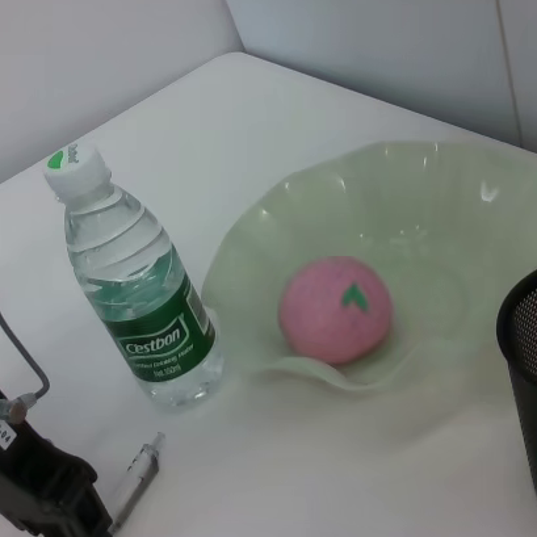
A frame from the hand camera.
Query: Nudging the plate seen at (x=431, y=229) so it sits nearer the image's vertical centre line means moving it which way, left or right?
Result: Left
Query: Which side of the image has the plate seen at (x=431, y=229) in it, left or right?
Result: Right
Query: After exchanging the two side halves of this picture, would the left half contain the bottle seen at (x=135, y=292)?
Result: No
